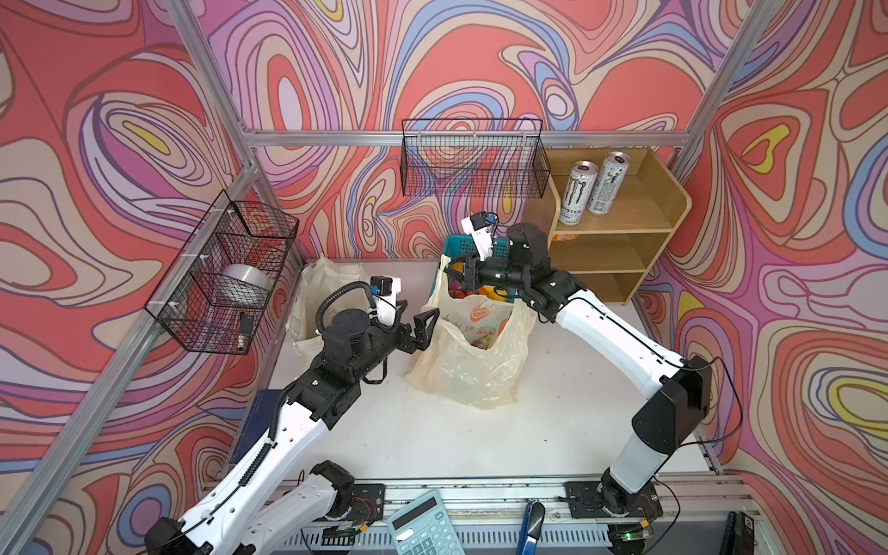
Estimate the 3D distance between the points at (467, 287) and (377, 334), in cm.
19.2
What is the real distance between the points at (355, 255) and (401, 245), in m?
0.183
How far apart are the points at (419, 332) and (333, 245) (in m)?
0.758
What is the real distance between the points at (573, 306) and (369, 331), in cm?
32.5
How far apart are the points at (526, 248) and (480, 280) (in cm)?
13.0
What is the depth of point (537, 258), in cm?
58.0
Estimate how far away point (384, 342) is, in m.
0.590
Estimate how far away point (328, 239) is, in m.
1.209
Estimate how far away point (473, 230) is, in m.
0.662
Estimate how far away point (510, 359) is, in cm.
80.0
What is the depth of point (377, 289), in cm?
58.1
